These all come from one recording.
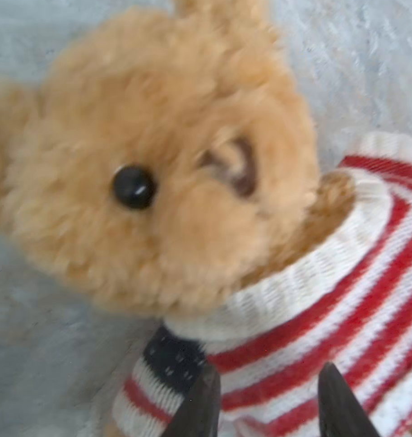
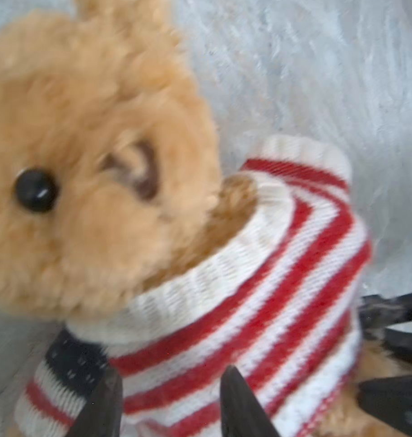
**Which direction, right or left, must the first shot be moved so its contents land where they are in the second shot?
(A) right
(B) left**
(B) left

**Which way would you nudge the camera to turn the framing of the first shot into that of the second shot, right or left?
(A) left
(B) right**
(B) right

